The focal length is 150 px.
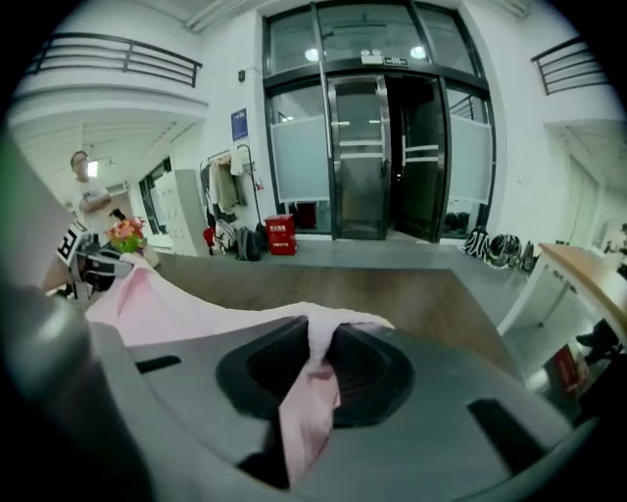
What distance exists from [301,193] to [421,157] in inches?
72.52

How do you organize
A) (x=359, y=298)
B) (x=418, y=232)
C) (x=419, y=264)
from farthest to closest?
(x=418, y=232)
(x=419, y=264)
(x=359, y=298)

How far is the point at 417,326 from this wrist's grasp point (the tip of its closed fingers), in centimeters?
15.5

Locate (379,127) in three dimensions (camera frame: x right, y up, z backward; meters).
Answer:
(0.845, 1.549, -1.555)

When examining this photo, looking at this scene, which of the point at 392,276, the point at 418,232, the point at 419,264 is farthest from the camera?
the point at 418,232

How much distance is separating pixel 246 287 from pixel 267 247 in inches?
80.11

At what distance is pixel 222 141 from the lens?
1807 millimetres

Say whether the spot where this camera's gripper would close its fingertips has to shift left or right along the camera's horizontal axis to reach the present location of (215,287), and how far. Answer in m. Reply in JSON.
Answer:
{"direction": "left", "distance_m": 0.193}

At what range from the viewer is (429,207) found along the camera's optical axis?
71.28 inches

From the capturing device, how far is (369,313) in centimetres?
18.6

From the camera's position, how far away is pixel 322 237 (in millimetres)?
2400

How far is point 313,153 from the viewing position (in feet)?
6.41

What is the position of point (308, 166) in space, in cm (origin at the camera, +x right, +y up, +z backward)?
(-11.0, 118.5, -205.5)

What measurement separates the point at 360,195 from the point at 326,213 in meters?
0.59

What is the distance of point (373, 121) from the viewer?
153.5cm

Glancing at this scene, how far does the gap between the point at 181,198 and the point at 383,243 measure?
3.48 meters

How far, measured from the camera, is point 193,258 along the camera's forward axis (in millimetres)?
385

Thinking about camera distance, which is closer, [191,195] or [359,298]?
[359,298]

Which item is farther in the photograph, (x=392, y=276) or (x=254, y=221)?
(x=254, y=221)

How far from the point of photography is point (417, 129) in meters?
1.44

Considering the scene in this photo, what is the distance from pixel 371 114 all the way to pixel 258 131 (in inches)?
61.70

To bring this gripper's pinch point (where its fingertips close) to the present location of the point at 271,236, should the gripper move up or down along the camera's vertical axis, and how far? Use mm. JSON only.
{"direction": "up", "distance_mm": 169}

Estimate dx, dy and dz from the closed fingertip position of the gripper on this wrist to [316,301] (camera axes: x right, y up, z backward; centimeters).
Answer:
(0.9, -3.3, -11.1)

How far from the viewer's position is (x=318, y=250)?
208.5 centimetres

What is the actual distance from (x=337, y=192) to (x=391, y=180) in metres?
0.87

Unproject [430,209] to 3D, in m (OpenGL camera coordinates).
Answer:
(1.687, 0.529, -1.817)

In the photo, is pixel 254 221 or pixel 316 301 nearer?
pixel 316 301
